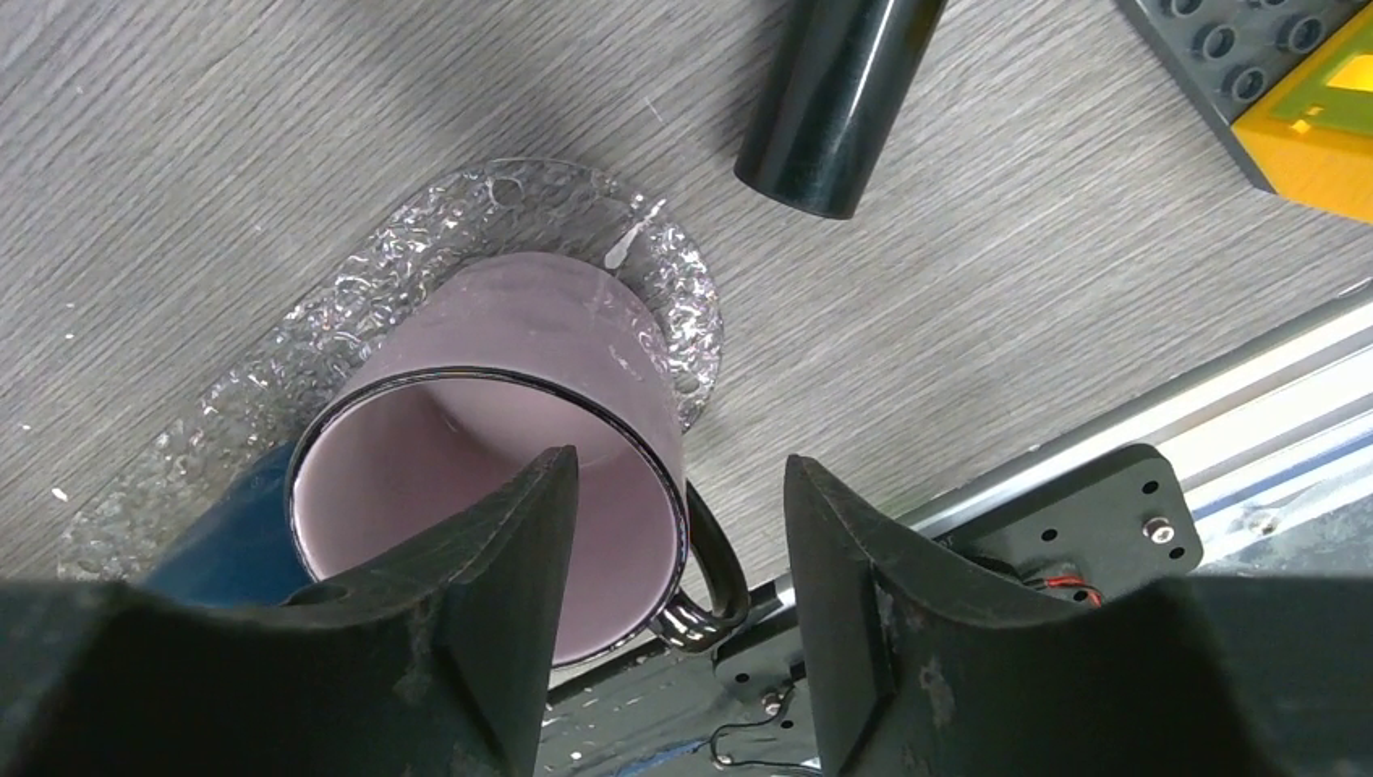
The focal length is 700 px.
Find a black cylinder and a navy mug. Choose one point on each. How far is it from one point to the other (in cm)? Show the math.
Black cylinder: pixel (833, 97), depth ≈ 16.9 cm
Navy mug: pixel (227, 525), depth ≈ 19.4 cm
Difference across the image ≈ 19.7 cm
Depth difference = 19.4 − 16.9 = 2.5 cm
Total distance = √(difference across the image² + depth difference²) = √(19.7² + 2.5²) = 19.9 cm
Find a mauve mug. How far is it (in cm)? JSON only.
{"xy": [520, 324], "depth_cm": 15.3}
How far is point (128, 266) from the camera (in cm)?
21.5
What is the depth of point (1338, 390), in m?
0.253
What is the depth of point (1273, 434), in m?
0.262
